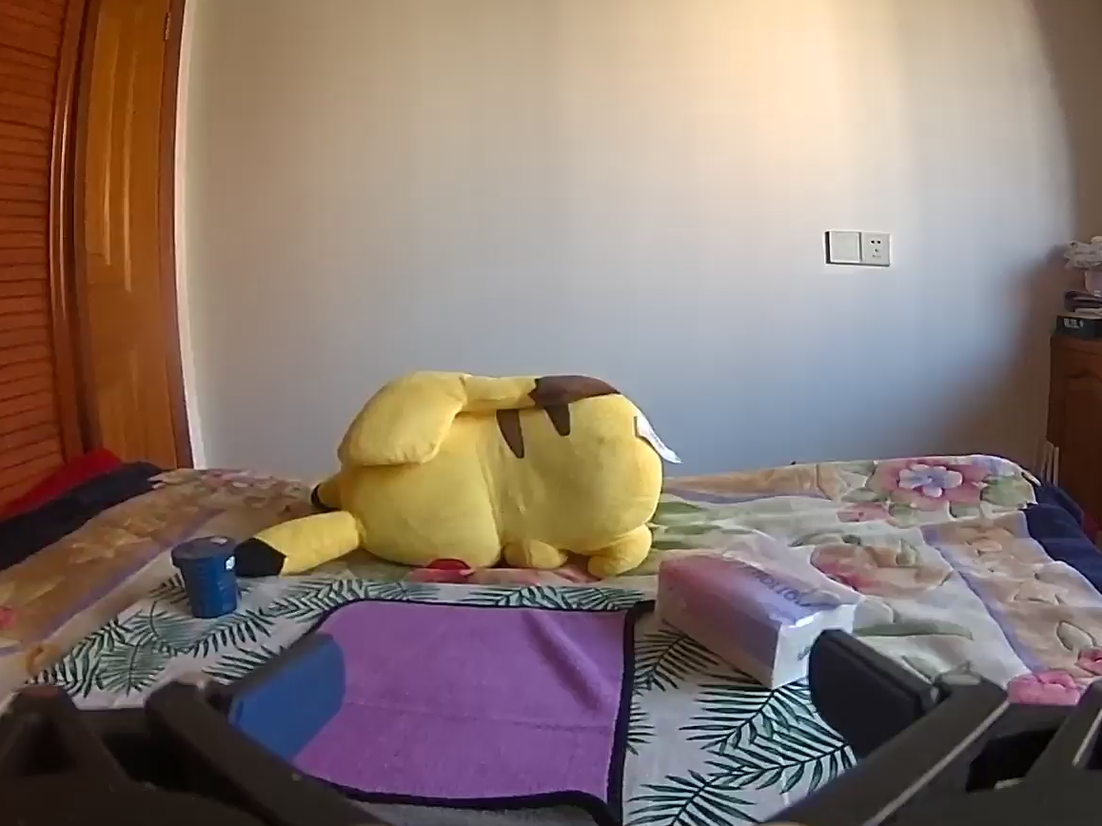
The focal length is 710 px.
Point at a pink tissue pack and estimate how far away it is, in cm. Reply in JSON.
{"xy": [758, 610], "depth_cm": 49.4}
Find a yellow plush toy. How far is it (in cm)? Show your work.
Position in the image: (526, 472)
Edge pixels: (457, 373), (457, 560)
Apparent size = 560 - 373 = 187 px
Real size ≈ 21.5 cm
Depth = focal length · real size / apparent size = 710 · 21.5 / 187 = 81.6 cm
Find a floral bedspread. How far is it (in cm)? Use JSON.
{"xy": [944, 562], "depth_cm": 72.9}
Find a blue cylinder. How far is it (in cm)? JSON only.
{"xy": [204, 562], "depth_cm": 59.2}
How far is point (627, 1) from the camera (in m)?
1.522
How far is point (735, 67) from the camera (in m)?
1.538
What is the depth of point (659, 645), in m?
0.566
